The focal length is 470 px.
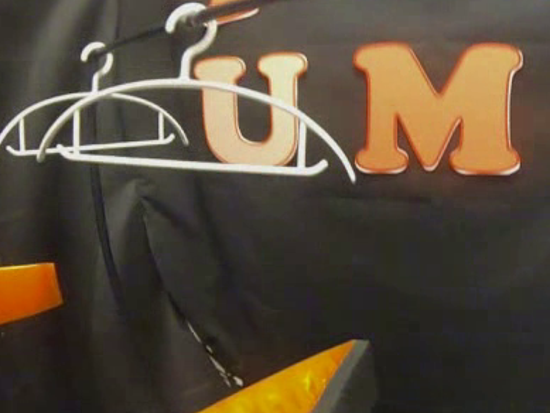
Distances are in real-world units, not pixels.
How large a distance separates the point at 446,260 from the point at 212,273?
2.177ft

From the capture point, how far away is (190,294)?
1.345 meters

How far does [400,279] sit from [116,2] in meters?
1.164

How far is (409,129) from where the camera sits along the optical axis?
979 millimetres

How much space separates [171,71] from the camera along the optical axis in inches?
43.42

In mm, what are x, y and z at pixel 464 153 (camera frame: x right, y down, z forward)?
(420, -133, 942)

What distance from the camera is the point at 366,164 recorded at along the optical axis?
1.043m

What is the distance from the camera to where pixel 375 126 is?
3.310 ft

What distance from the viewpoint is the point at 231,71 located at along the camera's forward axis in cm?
110.6

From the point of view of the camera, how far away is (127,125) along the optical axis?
1.181 m

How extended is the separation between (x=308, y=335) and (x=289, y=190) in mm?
477

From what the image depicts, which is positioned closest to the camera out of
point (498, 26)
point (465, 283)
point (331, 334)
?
point (498, 26)

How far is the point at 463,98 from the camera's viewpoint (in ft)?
2.987

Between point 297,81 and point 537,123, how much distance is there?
1.884 ft

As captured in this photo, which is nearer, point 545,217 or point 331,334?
point 545,217

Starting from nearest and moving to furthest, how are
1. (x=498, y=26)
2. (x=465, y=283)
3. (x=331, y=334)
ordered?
(x=498, y=26)
(x=465, y=283)
(x=331, y=334)

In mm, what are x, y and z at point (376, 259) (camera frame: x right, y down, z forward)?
(247, 151, 1107)

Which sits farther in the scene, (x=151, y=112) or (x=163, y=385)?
(x=163, y=385)

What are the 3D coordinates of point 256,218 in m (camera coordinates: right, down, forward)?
(-0.050, 0.036, 1.203)

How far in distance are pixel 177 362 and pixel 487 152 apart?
1.192m

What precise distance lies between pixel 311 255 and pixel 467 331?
0.465 m

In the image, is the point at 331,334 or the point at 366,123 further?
the point at 331,334

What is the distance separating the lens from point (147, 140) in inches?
46.38
